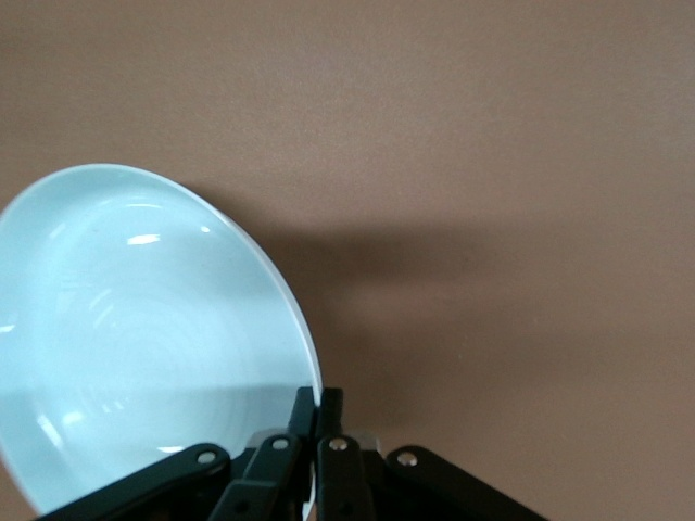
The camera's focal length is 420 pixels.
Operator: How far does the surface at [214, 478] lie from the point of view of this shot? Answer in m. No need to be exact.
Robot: 0.10 metres.
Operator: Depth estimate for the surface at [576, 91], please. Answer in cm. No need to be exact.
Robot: 20 centimetres.
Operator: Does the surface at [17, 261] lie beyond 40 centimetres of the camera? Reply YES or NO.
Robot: NO.
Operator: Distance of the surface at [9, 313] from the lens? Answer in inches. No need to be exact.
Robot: 8 inches.
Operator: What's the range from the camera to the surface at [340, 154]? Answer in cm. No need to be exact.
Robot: 20 centimetres.
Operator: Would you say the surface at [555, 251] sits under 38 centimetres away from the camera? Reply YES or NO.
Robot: YES.
